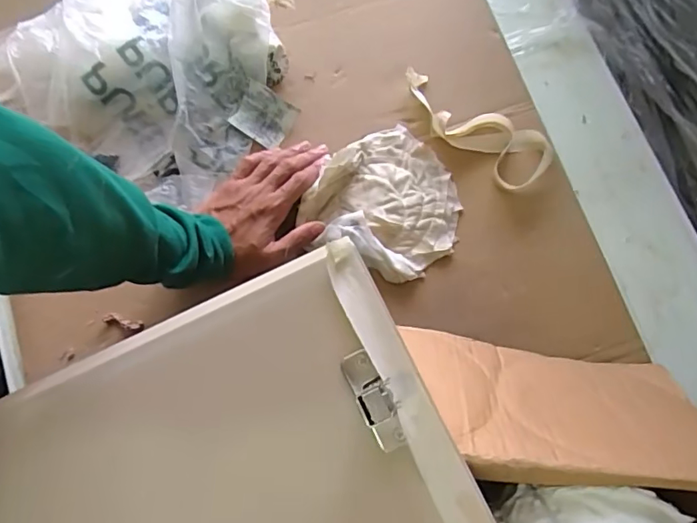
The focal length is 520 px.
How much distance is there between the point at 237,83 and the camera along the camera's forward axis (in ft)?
1.903

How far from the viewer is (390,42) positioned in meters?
0.599

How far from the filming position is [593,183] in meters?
0.580

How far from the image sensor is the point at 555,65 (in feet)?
2.020

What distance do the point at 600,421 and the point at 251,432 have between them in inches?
10.04

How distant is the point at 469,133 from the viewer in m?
0.586

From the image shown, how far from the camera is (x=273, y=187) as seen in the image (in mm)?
541

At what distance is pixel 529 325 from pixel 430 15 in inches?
15.07

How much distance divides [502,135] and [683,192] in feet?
0.810

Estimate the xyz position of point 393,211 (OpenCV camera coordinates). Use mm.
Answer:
(48, -53, 554)

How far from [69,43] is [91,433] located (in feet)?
1.490

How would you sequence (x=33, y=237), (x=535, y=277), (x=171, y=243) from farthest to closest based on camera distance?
(x=535, y=277), (x=171, y=243), (x=33, y=237)

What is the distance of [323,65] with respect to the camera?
60.8cm

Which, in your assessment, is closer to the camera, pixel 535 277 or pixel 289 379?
pixel 289 379

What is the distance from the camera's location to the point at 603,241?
56.6 centimetres

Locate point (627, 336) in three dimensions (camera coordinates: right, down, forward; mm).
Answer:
(291, 78, 531)

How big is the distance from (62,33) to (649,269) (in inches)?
27.35

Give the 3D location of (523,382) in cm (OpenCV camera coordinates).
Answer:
(14.5, 10.0, 42.5)

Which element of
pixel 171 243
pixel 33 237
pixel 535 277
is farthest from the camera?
pixel 535 277

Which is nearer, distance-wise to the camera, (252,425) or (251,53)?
(252,425)

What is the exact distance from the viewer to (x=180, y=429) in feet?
1.031

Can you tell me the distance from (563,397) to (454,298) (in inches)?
6.62

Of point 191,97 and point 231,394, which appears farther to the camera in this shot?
point 191,97
